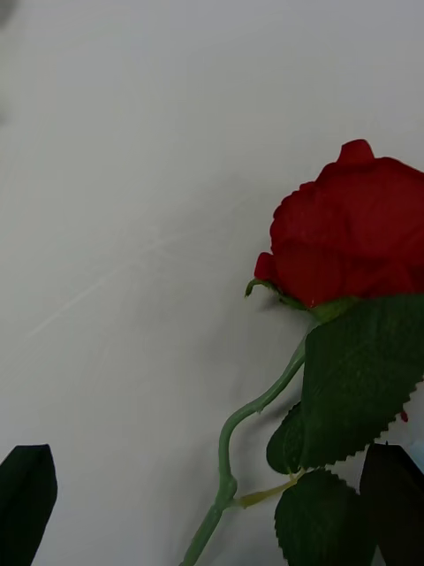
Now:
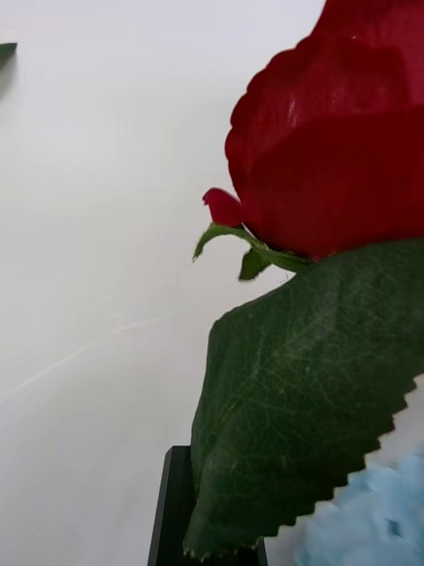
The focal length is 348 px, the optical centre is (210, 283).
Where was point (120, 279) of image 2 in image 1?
[158, 188]
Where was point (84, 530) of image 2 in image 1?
[141, 462]
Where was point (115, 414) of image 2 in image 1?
[164, 338]
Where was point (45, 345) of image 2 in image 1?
[84, 268]
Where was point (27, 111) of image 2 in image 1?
[43, 21]
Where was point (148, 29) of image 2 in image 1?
out of view
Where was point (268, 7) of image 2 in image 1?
out of view
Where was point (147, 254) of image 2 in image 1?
[185, 155]
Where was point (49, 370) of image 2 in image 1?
[91, 294]
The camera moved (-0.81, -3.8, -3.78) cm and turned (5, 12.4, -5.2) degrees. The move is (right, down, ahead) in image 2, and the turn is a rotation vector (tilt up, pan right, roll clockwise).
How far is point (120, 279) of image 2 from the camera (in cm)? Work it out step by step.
Same point in image 1: (158, 188)
Lens distortion: small
Without the rotation = (158, 188) rotated by (-5, -12.4, 5.2) degrees = (87, 208)
Parallax in y = 208 − 279 = -71 px
Pixels from centre = 208 − 283 = -75 px
Depth = (focal length × move down − pixels from centre × move ahead) ÷ parallax = (348 × (-3.8) − (-75) × (-3.78)) ÷ (-71) = (-1322.4 − 283.5) ÷ (-71) = -1605.9 ÷ (-71) = 22.6 cm
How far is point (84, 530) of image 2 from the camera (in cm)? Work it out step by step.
Same point in image 1: (141, 462)
Lens distortion: too large to triangulate
Depth ≈ 18.7 cm
